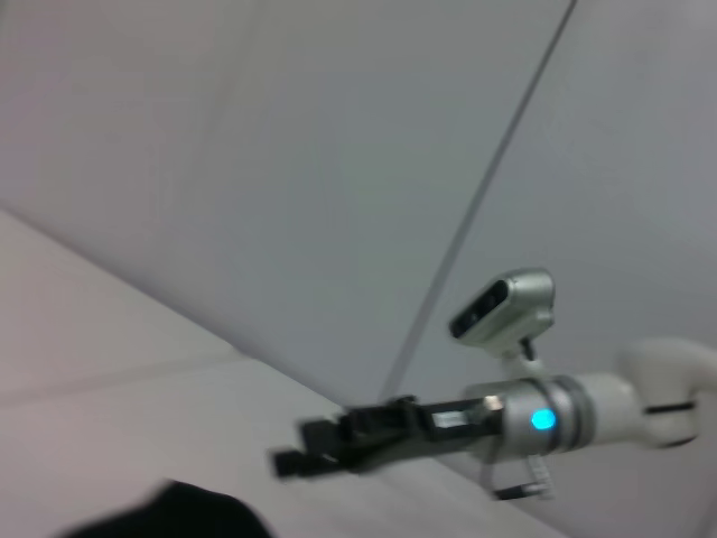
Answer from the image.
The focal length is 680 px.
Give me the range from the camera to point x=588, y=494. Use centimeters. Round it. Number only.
78
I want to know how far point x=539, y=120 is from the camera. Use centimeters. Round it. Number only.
79
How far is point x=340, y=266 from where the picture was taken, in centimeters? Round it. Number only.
85
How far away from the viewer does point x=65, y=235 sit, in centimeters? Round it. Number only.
95
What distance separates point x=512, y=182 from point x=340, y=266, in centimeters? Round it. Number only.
23
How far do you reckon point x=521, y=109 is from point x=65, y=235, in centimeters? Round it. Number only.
63
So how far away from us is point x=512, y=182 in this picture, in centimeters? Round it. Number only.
79
